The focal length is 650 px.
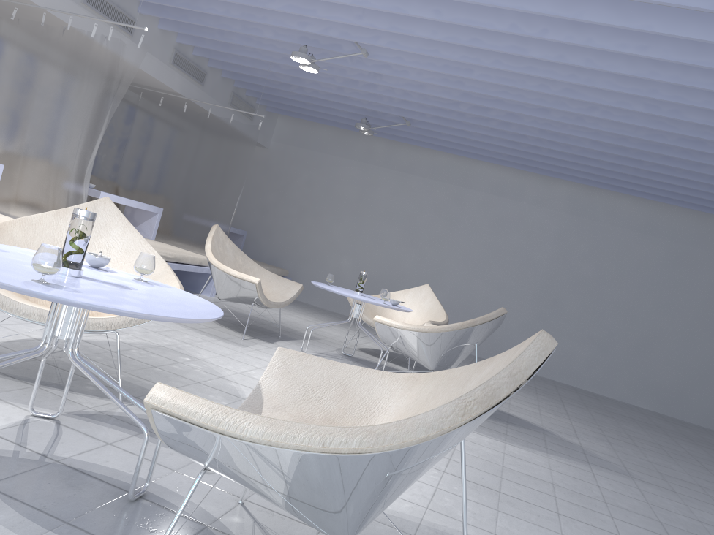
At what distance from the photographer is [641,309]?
8.15 meters

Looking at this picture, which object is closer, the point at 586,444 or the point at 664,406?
the point at 586,444

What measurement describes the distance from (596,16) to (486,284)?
17.2ft

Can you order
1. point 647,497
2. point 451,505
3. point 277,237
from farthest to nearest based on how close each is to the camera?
point 277,237, point 647,497, point 451,505

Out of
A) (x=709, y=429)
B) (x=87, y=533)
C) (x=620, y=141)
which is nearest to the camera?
(x=87, y=533)

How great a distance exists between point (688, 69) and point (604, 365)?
4.86 meters

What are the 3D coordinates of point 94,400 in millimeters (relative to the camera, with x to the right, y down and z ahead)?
(-1003, 511, 2475)

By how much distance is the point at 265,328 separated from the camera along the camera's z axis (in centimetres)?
563

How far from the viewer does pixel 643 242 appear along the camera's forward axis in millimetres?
8190

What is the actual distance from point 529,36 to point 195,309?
318cm

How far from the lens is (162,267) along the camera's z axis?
2900 mm

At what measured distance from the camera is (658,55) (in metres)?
3.90

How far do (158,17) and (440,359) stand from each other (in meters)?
4.43

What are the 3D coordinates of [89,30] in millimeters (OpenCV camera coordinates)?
(-2287, -2030, 5522)

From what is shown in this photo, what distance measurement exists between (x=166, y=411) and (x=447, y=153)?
805 centimetres

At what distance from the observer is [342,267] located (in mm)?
9131

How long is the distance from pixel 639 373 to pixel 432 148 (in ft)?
12.6

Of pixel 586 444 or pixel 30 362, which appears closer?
pixel 30 362

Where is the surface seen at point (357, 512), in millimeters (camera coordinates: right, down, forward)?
(1, 489, 1294)

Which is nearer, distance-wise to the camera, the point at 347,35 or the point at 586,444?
the point at 586,444

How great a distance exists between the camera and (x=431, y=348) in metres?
4.28

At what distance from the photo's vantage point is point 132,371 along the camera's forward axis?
304 cm

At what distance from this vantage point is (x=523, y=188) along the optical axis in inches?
338
